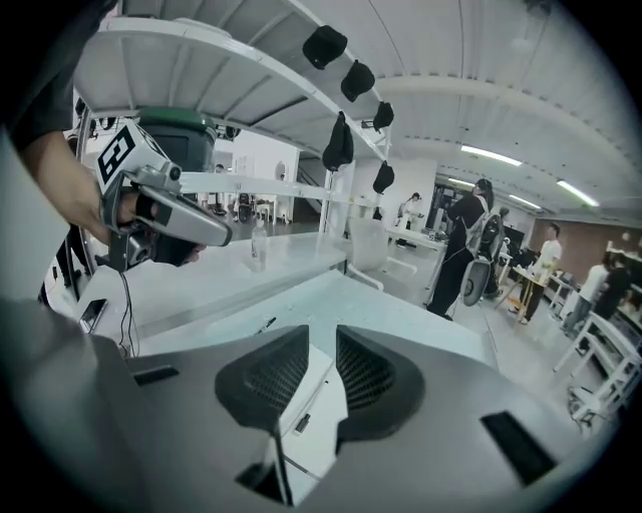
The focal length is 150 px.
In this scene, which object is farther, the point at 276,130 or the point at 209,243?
the point at 276,130

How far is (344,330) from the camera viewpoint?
0.323 ft

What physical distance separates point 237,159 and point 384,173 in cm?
514.1

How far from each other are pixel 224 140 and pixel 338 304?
6658 mm

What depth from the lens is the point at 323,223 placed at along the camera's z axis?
178.6cm

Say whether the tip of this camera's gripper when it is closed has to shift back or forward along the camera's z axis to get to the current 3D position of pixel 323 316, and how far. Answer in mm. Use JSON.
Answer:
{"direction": "forward", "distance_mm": 342}

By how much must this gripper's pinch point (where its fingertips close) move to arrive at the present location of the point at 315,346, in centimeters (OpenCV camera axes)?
(-0.9, 18.0, 23.7)

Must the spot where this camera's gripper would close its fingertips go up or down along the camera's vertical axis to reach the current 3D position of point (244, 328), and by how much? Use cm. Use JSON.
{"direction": "down", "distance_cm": 14.5}

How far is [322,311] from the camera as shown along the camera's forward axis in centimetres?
47.0

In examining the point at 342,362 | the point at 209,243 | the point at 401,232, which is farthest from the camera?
the point at 401,232

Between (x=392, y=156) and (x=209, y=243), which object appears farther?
(x=392, y=156)

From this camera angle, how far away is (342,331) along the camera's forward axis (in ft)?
0.321

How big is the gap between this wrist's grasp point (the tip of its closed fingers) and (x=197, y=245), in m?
0.163

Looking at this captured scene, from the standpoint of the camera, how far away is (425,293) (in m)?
1.913

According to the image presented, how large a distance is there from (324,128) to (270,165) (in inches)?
137.58

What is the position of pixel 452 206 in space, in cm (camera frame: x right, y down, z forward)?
(126.0, -44.7, 115.5)

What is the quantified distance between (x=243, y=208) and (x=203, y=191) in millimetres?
3257

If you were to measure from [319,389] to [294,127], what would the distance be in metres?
1.239

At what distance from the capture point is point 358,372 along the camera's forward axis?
0.078 meters

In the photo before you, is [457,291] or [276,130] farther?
[457,291]

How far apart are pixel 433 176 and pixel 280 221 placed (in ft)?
15.710

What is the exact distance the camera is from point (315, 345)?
0.346m

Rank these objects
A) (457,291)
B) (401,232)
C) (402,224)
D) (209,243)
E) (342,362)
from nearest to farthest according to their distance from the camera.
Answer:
(342,362) < (209,243) < (457,291) < (401,232) < (402,224)

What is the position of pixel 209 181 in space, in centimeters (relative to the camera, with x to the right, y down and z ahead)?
(-28.9, -18.3, 31.3)

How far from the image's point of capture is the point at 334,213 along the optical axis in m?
1.710

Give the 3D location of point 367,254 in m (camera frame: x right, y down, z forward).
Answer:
(0.352, 0.013, 1.139)

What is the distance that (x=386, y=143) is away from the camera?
3.773 feet
